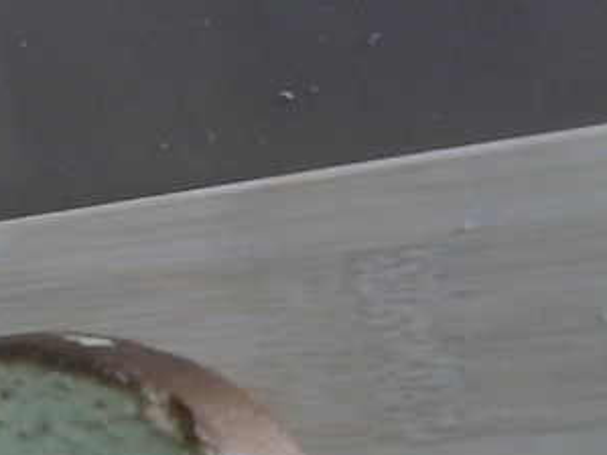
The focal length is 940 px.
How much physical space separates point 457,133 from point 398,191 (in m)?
0.02

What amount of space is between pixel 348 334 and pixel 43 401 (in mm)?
66

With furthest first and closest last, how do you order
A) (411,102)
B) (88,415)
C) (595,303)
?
(411,102)
(595,303)
(88,415)

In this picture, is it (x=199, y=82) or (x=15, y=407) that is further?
(x=199, y=82)

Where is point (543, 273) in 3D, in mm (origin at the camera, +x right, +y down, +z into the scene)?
(45, 9, 185)

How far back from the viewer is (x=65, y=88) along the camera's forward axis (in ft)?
0.72

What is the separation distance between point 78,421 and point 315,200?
69 mm

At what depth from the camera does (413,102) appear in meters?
0.20

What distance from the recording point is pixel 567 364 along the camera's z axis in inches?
7.24

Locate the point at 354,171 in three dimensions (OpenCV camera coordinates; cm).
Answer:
(1.0, -1.1, 19.2)

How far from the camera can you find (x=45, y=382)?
0.497 feet

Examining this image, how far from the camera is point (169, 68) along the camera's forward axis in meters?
0.21

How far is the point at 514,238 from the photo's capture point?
18.6cm

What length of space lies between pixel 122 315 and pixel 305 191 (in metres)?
0.05

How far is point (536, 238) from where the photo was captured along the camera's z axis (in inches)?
7.30

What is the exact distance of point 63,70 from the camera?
0.22 metres

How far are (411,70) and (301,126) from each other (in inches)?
1.00

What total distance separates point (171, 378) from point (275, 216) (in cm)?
5.2

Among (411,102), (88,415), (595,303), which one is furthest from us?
(411,102)

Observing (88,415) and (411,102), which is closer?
(88,415)

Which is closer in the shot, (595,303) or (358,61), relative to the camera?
(595,303)

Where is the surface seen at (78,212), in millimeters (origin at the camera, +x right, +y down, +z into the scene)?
(-49, -4, 203)

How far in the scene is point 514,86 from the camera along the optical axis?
0.20m
